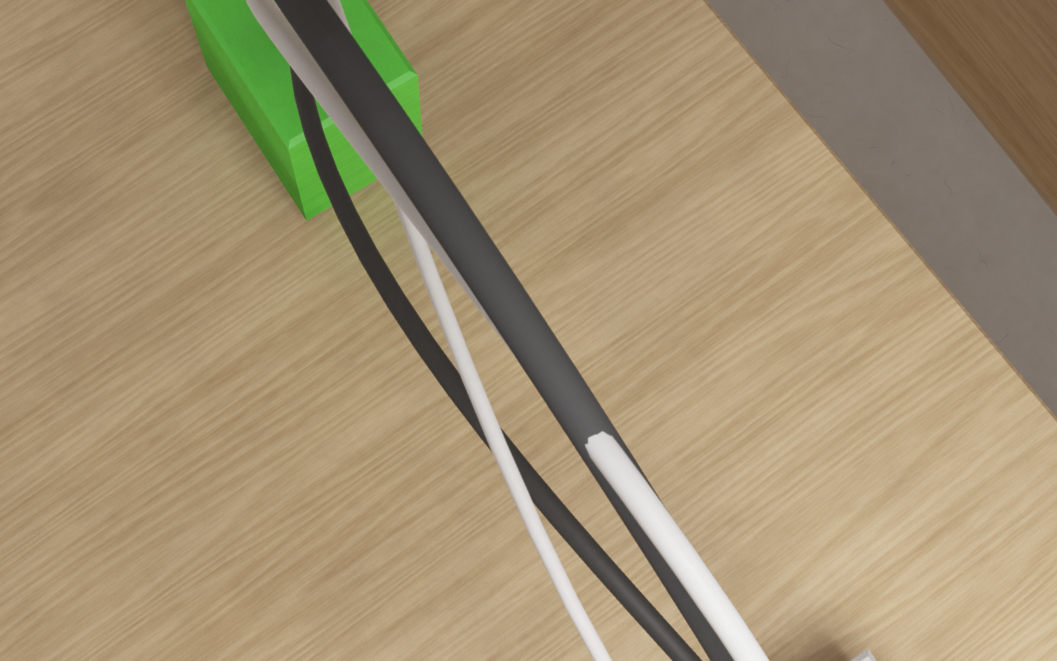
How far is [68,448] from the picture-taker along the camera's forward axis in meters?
0.694

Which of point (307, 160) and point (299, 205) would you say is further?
point (299, 205)

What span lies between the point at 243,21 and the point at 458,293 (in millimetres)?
129

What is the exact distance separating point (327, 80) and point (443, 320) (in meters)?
0.067

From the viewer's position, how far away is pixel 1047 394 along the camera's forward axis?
1.335 meters

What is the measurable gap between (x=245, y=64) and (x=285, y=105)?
0.021 meters

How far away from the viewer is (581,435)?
16.51 inches

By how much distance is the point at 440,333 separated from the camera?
70.9cm

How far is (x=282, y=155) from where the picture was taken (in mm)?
675

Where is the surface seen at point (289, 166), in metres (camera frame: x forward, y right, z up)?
(0.673, -0.084, 0.057)

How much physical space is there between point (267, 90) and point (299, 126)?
1.7cm

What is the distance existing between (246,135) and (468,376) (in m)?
0.290

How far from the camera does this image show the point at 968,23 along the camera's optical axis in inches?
55.17

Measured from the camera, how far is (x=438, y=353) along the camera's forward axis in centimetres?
54.6

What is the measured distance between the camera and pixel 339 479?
0.693 m

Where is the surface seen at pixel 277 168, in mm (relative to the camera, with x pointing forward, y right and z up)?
(710, -93, 60)

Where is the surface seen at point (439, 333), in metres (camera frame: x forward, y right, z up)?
(0.709, -0.033, -0.001)

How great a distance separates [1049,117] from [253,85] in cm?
86.8

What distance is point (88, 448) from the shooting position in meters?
0.694
